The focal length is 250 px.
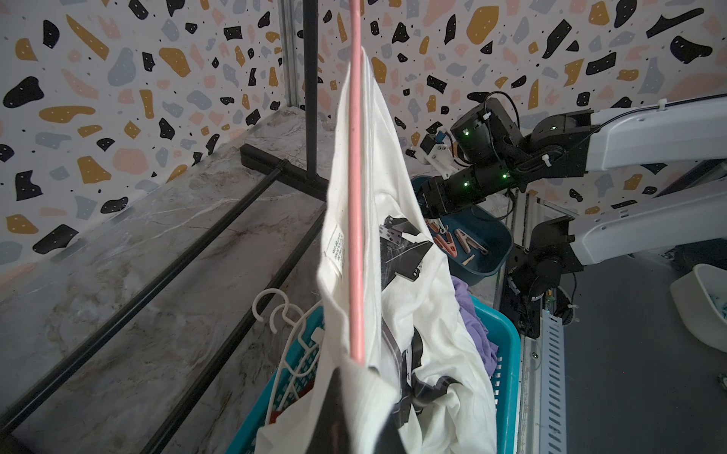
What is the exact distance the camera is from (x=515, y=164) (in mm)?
372

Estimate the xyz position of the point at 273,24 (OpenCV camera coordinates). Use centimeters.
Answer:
(-23.1, -54.2, 69.3)

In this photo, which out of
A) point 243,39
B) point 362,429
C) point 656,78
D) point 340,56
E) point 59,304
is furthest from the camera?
point 340,56

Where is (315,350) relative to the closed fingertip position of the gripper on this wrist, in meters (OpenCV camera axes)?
(-0.054, 0.081, 0.221)

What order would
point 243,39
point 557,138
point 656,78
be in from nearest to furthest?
point 557,138 → point 656,78 → point 243,39

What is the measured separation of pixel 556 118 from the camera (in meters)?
0.356

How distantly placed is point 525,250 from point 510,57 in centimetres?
40.0

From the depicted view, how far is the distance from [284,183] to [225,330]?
12.99 inches

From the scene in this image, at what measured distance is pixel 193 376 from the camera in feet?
1.182

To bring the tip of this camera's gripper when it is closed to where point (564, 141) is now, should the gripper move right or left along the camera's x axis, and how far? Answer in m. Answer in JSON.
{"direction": "right", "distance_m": 0.268}

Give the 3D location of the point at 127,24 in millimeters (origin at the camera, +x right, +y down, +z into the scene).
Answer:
(-384, -330, 423)

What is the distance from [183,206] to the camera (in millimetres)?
530

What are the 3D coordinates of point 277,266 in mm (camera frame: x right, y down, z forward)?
(-154, 52, 481)

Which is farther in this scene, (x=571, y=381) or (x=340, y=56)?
(x=340, y=56)

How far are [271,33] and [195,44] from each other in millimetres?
244

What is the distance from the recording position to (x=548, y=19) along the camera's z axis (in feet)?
1.641

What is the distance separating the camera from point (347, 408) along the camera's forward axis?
0.068 meters

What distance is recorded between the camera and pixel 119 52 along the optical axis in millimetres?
427

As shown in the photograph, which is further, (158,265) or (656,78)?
(656,78)

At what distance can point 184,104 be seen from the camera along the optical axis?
555mm

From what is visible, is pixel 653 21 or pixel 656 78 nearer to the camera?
pixel 653 21

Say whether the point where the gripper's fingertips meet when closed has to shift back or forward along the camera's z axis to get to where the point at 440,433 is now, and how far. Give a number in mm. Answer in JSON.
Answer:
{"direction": "back", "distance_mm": 32}

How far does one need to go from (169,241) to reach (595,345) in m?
0.826

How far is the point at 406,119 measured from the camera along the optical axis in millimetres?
736

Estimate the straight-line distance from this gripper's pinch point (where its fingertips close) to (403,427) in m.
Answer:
0.130

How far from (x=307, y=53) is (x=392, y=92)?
1.257 ft

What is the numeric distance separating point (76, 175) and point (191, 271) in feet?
0.791
